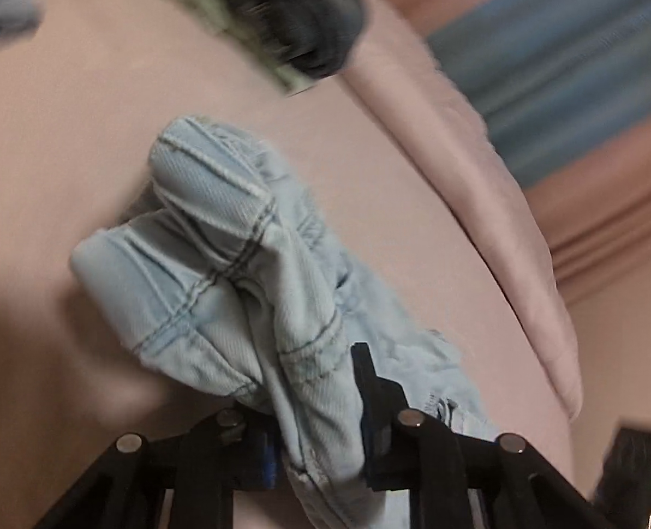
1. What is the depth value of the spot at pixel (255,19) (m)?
0.266 m
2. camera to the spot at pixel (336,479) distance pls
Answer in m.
0.079 m
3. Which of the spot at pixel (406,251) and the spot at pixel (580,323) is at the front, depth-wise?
The spot at pixel (406,251)
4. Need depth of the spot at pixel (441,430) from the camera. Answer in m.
0.073 m
